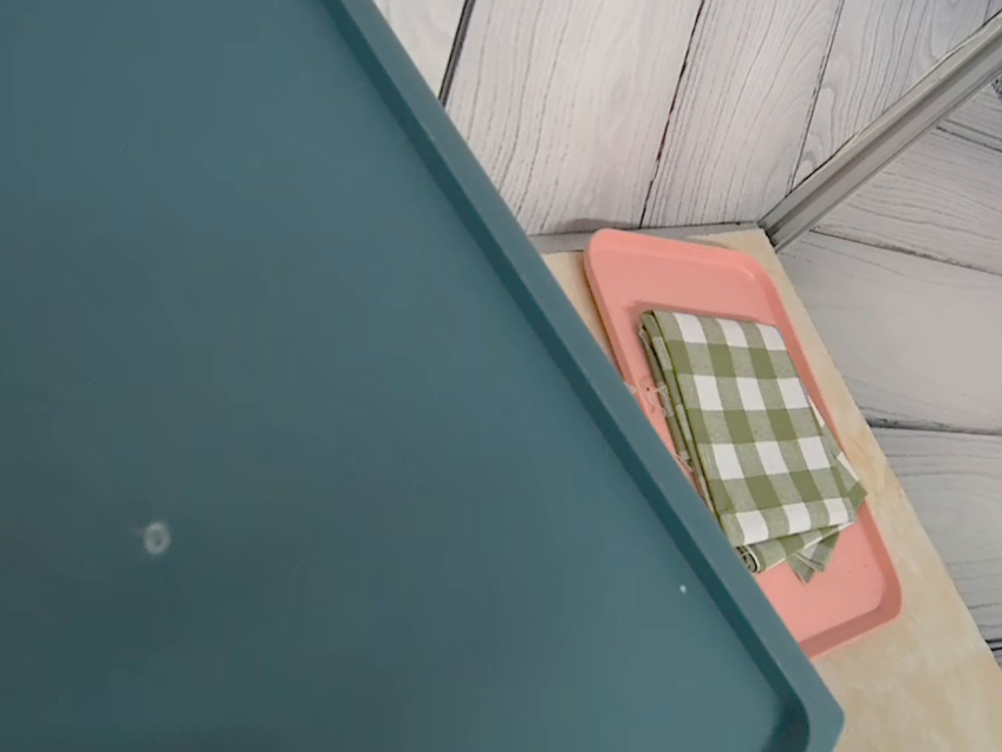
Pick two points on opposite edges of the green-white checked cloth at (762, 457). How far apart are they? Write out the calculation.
Physical size ≈ 19.1 cm
Edges: (686, 314), (822, 567)
Apparent size = √((822 − 686)² + (567 − 314)²) = 287 px
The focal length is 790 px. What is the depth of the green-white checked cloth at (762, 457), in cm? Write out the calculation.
Depth = focal length × physical size ÷ apparent size = 790 × 19.1 ÷ 287 = 52.6 cm
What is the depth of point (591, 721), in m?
0.138
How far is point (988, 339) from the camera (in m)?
0.690
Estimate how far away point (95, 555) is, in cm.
11.2
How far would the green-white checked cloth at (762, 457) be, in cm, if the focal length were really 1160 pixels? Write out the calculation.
Depth = focal length × physical size ÷ apparent size = 1160 × 19.1 ÷ 287 = 77.2 cm
